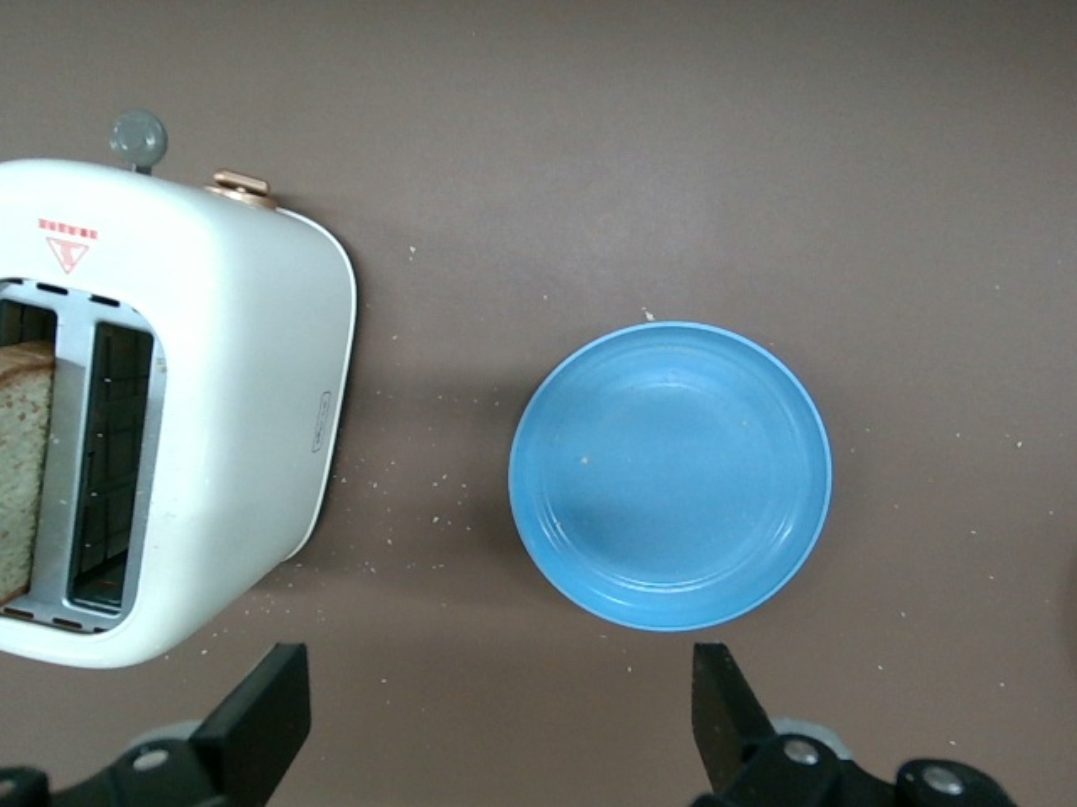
[request] Gust hitting the toaster on its outward-facing side: would it move left or right in the photo?
[reply] Right
[request] After a top-bottom mirror of this image, would the toaster sit in the right or left half?
[reply] Left
